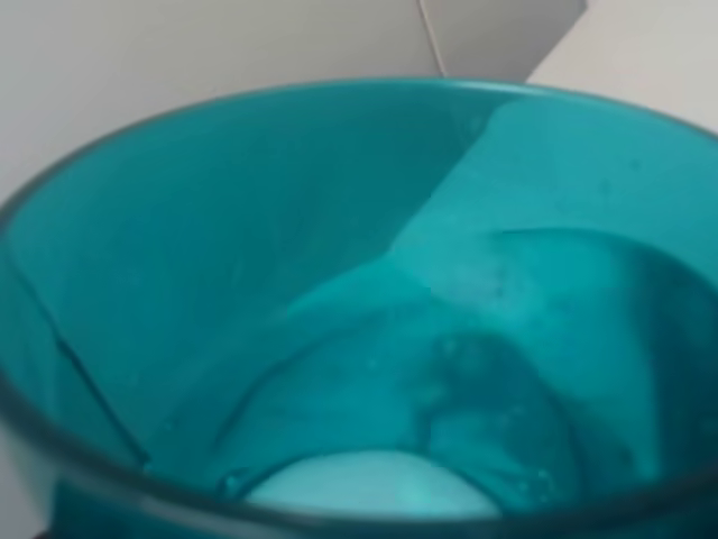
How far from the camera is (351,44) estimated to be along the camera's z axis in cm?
55.5

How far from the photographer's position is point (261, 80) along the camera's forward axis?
510 millimetres

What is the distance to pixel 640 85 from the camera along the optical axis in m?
0.49

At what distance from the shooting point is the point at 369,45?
0.57 metres

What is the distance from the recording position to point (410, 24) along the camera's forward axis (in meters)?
0.59

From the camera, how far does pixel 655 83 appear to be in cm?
48.2

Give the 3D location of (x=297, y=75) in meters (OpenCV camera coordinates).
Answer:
(-0.052, -0.153, 0.529)

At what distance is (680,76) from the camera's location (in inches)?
18.88

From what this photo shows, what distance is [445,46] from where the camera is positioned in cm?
61.9

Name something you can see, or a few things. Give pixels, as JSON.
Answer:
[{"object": "cup", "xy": [336, 292]}]

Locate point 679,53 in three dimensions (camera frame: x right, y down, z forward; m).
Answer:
(0.232, -0.163, 0.507)
